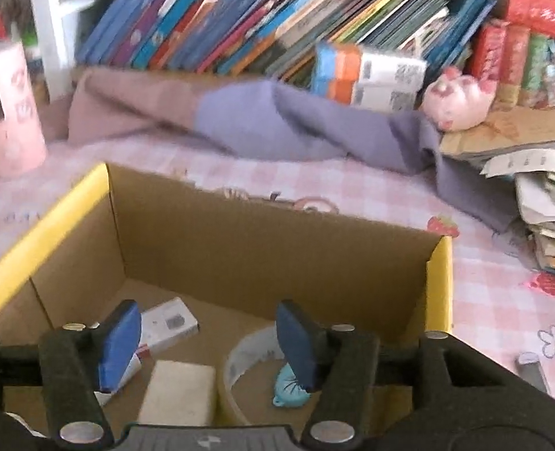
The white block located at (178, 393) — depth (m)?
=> 0.245 m
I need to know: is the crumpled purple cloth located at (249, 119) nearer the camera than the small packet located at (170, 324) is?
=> no
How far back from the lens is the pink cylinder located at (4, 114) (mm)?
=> 403 mm
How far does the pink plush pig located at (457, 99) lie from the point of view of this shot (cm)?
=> 48.3 cm
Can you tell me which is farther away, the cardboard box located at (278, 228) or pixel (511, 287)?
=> pixel (511, 287)
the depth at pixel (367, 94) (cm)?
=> 54.5 cm
